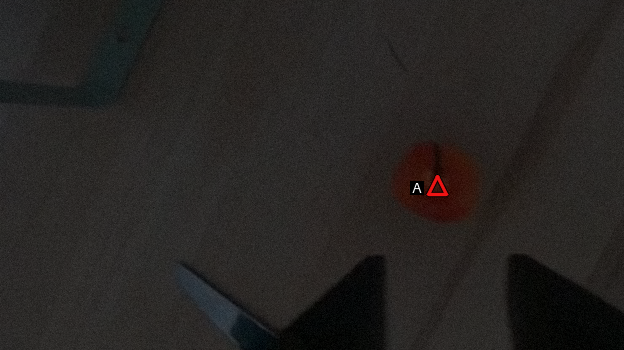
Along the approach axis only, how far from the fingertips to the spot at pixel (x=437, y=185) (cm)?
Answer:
approximately 7.7 cm
